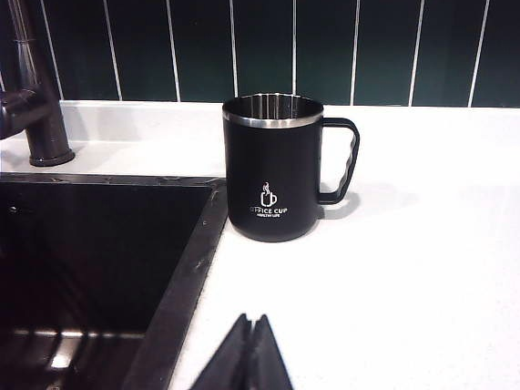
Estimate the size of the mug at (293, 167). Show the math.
Actual size: about 12.9 cm
Edges: (289, 94), (297, 236)
Apparent size = sqrt((297 - 289)^2 + (236 - 94)^2) = 142 px
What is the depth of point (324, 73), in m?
0.540
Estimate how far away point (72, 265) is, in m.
0.474
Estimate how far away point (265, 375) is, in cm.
8.0
